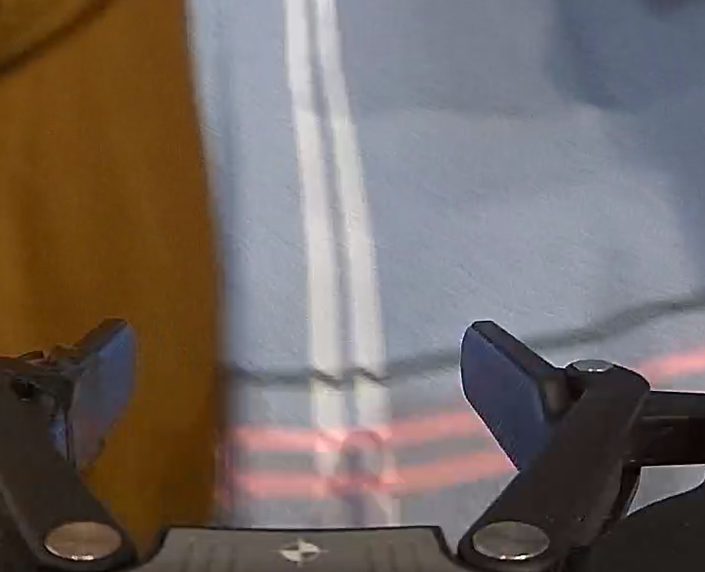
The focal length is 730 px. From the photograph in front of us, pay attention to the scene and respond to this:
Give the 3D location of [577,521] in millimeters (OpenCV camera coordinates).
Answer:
(22, 24, 67)

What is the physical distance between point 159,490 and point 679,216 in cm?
17.1

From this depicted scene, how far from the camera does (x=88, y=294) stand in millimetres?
226

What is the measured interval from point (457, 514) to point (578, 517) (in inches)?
4.62

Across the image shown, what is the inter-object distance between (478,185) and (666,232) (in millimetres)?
61

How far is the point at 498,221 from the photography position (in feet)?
0.711

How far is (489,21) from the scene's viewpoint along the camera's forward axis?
0.258 meters

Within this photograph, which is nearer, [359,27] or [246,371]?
[246,371]

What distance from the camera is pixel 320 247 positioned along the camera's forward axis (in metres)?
0.223

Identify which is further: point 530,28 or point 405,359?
point 530,28

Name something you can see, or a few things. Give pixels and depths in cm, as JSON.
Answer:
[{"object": "blue cloth", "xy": [493, 100], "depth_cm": 24.0}]

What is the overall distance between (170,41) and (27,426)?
0.233 meters

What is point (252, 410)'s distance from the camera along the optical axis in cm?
20.0

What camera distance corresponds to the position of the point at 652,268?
0.201 m

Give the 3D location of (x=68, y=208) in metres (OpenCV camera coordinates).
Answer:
(-0.101, -0.026, 0.245)

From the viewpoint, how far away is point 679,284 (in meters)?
0.198

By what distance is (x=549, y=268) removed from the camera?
0.678 ft

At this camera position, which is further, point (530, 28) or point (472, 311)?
point (530, 28)
